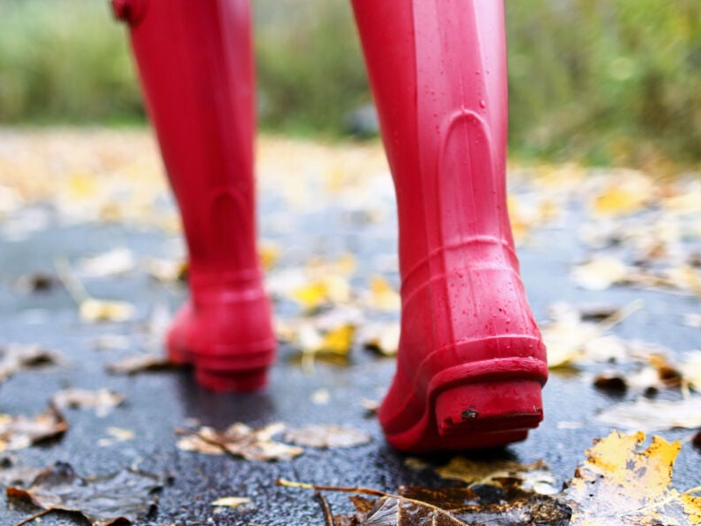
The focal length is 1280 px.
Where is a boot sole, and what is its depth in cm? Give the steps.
Position in the image: (469, 409)
Edge pixels: (383, 434), (546, 381)
Apparent span = √((546 - 383)² + (434 - 381)²) = 171 px
True span ≈ 8.9 cm
Depth = focal length × true span / apparent span = 1280 × 8.9 / 171 = 66.6 cm
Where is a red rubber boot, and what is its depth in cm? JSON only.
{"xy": [203, 127], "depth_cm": 87.0}
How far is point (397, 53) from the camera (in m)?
0.694
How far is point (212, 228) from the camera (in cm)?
89.2
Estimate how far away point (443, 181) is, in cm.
68.4
